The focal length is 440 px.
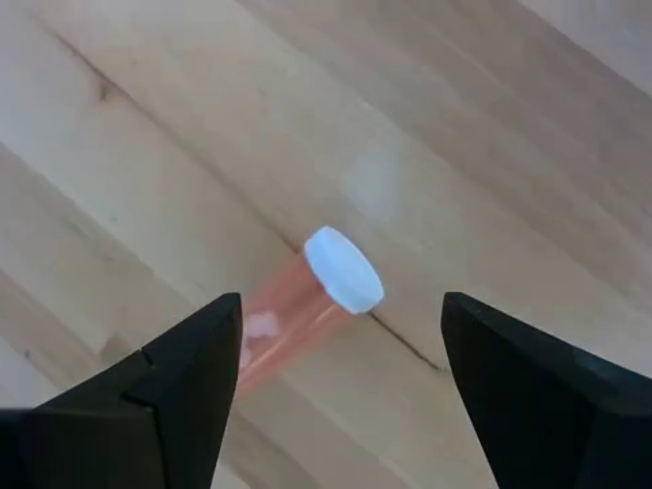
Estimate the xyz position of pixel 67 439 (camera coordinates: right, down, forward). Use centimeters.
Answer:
(-2.4, 1.8, 4.0)

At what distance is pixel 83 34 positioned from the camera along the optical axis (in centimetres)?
14.3

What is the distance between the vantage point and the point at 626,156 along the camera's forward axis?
0.383ft

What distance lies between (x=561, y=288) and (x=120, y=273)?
0.477 ft

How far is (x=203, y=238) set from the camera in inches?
5.81

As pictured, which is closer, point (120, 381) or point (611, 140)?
point (120, 381)

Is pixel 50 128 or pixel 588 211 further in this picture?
pixel 50 128

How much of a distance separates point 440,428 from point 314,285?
62mm

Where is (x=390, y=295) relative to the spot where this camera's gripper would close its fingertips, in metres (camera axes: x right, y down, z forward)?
(0.013, -0.002, 0.028)

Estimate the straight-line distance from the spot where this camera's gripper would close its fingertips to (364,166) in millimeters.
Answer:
47

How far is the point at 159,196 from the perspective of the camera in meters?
0.148

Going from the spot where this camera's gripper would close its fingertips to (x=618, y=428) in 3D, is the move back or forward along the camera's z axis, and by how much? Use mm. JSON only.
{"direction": "back", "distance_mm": 51}

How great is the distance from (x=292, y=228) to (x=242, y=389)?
2.33 inches

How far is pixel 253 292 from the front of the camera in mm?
147

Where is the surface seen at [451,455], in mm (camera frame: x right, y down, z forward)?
(40, 68, 143)

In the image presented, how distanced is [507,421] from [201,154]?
114 mm

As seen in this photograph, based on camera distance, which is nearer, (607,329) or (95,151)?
(607,329)

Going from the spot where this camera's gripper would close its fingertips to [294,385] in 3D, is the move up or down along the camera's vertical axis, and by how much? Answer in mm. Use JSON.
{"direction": "down", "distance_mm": 31}

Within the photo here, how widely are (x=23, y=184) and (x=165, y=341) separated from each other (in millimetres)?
125

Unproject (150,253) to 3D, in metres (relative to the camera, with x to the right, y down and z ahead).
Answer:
(-0.062, 0.003, 0.153)

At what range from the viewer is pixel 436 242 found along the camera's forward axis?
0.131m

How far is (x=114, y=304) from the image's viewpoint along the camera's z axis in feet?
0.526

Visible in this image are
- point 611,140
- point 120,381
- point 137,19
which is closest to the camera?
point 120,381

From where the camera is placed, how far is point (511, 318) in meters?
0.093

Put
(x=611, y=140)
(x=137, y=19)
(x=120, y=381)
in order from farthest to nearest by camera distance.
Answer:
1. (x=137, y=19)
2. (x=611, y=140)
3. (x=120, y=381)

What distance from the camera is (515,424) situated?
0.269ft

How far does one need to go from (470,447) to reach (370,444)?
32mm
